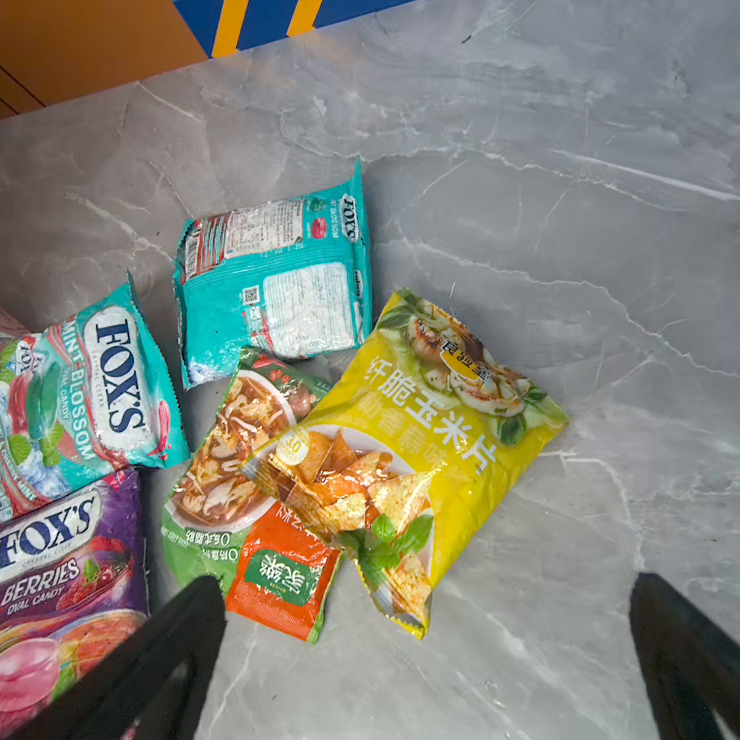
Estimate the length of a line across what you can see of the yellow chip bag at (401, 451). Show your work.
Physical size ≈ 11.0 cm
Edge pixels: (330, 392), (485, 520)
Apparent size = √((485 - 330)² + (520 - 392)²) = 201 px
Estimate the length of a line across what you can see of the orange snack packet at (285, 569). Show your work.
Physical size ≈ 5.8 cm
Edge pixels: (241, 551), (329, 587)
Apparent size = √((329 - 241)² + (587 - 551)²) = 95 px
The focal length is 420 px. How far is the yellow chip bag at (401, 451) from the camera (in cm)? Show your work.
Depth = focal length × physical size / apparent size = 420 × 11.0 / 201 = 23.0 cm
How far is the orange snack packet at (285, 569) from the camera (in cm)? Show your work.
Depth = focal length × physical size / apparent size = 420 × 5.8 / 95 = 25.6 cm
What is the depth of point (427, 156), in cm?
33.4
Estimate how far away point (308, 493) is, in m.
0.227
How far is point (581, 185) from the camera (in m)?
0.299
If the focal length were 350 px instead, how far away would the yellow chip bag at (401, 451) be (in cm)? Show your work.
Depth = focal length × physical size / apparent size = 350 × 11.0 / 201 = 19.2 cm
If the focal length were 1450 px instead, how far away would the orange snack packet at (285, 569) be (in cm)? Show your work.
Depth = focal length × physical size / apparent size = 1450 × 5.8 / 95 = 88.5 cm
